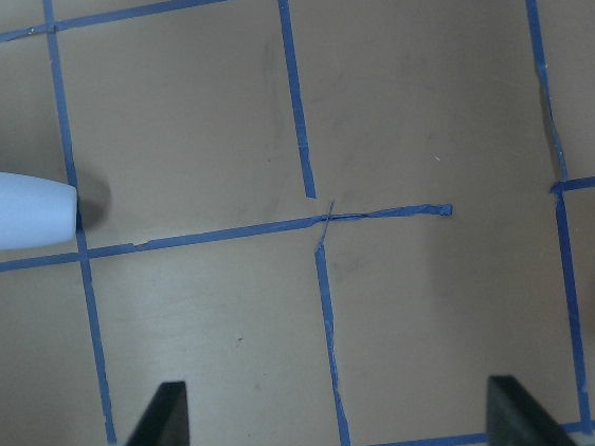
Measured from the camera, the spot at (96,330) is 511 mm away.
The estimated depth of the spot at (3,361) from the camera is 520 mm.
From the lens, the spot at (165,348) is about 505 mm away.
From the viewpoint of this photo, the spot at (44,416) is 518 mm away.
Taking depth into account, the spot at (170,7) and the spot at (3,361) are 410 mm apart.
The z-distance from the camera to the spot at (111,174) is 504 mm.
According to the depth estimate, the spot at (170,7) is 493 mm from the camera.
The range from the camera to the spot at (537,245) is 472 mm.
